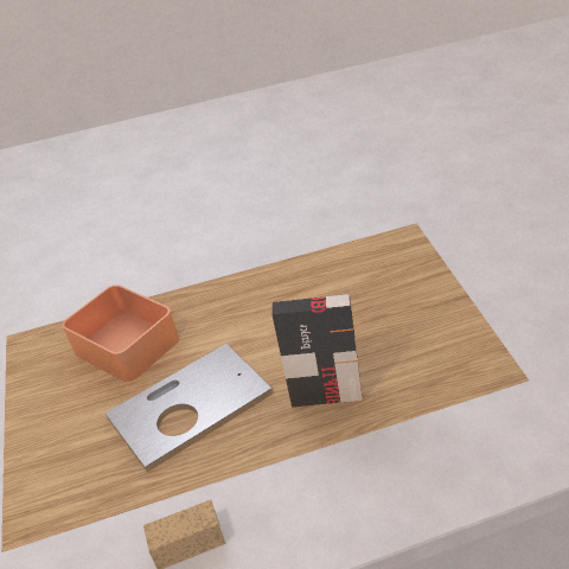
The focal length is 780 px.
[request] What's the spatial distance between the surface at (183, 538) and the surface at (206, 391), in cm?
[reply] 20.9 centimeters
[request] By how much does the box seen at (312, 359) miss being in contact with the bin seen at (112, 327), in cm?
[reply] 18.3 centimeters
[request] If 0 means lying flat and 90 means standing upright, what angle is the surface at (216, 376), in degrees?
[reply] 0°
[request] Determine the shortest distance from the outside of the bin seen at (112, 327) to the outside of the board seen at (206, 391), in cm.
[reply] 3.4 centimeters
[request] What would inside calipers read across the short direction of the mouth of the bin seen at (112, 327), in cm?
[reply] 8.8 centimeters
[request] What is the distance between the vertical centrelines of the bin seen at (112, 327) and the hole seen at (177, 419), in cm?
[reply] 16.6 centimeters
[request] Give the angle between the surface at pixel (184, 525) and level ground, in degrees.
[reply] 0°
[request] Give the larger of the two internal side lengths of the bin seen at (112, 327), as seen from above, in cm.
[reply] 10.5 centimeters
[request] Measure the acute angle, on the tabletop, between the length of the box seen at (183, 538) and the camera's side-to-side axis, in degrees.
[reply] 18°
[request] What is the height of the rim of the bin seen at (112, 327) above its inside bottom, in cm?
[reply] 4.6 centimeters
